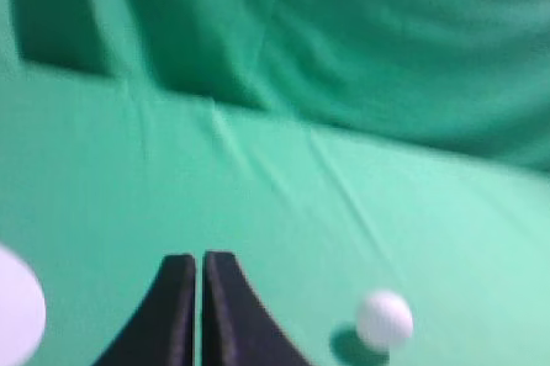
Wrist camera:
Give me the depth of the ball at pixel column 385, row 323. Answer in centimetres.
41.9 cm
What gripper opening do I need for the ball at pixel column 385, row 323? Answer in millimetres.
39 mm
